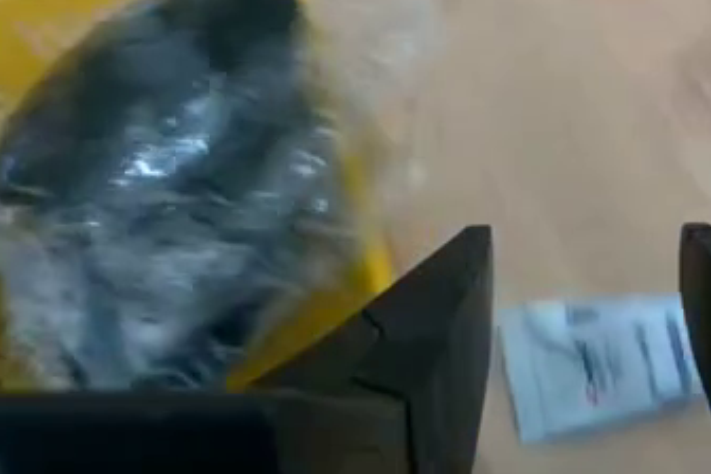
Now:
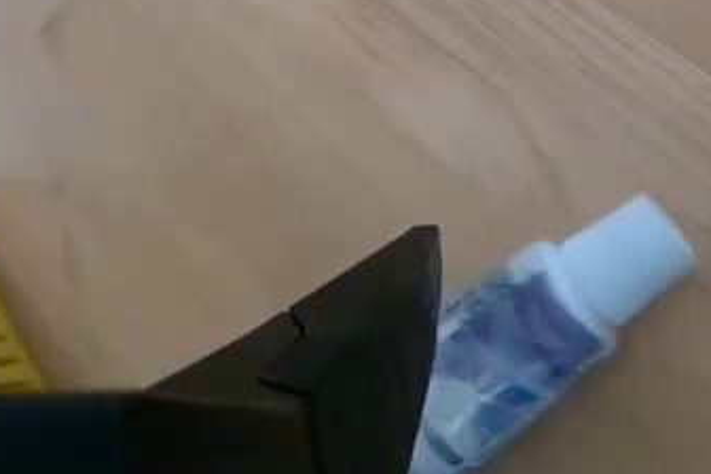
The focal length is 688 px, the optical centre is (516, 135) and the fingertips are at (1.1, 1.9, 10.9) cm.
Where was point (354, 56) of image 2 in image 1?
[669, 115]
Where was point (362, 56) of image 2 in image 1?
[675, 119]
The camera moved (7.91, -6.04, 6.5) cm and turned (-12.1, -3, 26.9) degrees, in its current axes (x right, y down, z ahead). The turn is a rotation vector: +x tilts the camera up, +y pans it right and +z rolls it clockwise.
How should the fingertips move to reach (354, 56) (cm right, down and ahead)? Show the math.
Same point in image 1: (669, 115)
Lens distortion: small
Corrected for the turn = (669, 115) rotated by (12.1, 3, -26.9) degrees = (651, -110)
Shift in x = 651 - 354 = 297 px
Pixels from centre = 651 - 516 = 135 px
Depth = (focal length * move right - pixels from centre * move ahead) / shift = (688 * 7.91 - 135 * 6.5) / 297 = (5442.08 - 877.5) / 297 = 4564.58 / 297 = 15.4 cm
Right of the camera = (x - centre x) * depth / focal length = (354 - 516) * 15.4 / 688 = -3.6 cm
Down from the camera = (y - centre y) * depth / focal length = (56 - 135) * 15.4 / 688 = -1.8 cm
From the fingertips = (right, down, depth) - fingertips = (-3.6, -1.8, 15.4) - (1.1, 1.9, 10.9) = (-4.7, -3.7, 4.5) cm
Between the fingers? no
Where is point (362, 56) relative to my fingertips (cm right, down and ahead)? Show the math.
Same point in image 1: (675, 119)
Lens distortion: small
Corrected for the turn = (675, 119) rotated by (12.1, 3, -26.9) degrees = (659, -109)
Shift in x = 659 - 362 = 297 px
Pixels from centre = 659 - 516 = 143 px
Depth = (focal length * move right - pixels from centre * move ahead) / shift = (688 * 7.91 - 143 * 6.5) / 297 = (5442.08 - 929.5) / 297 = 4512.58 / 297 = 15.2 cm
Right of the camera = (x - centre x) * depth / focal length = (362 - 516) * 15.2 / 688 = -3.4 cm
Down from the camera = (y - centre y) * depth / focal length = (56 - 135) * 15.2 / 688 = -1.7 cm
From the fingertips = (right, down, depth) - fingertips = (-3.4, -1.7, 15.2) - (1.1, 1.9, 10.9) = (-4.5, -3.6, 4.3) cm
Between the fingers? no
